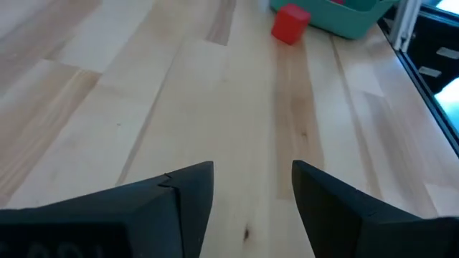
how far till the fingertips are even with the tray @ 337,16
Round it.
22 cm
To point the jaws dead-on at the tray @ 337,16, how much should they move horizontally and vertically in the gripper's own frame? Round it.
right 12 cm, up 9 cm
